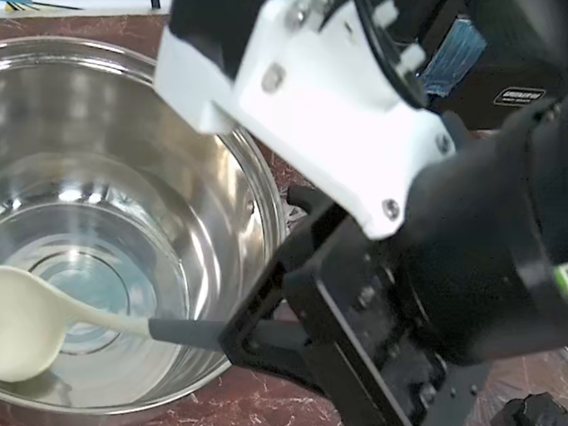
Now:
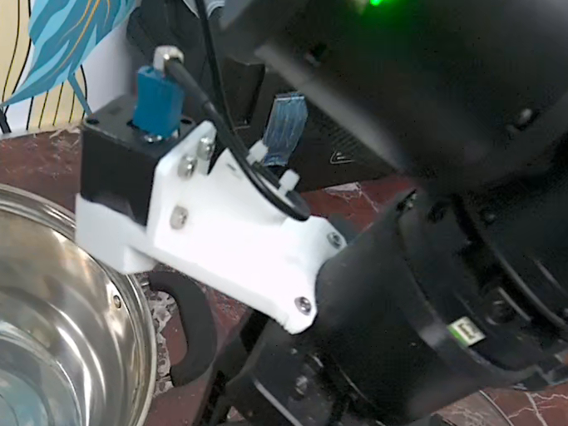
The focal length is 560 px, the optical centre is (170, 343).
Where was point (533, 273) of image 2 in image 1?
moved
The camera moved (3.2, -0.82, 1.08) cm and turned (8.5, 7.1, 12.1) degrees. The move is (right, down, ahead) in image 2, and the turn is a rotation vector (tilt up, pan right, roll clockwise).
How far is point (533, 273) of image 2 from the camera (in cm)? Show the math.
Same point in image 1: it moved, so can't triangulate
Depth by eye ≈ 13.0 cm
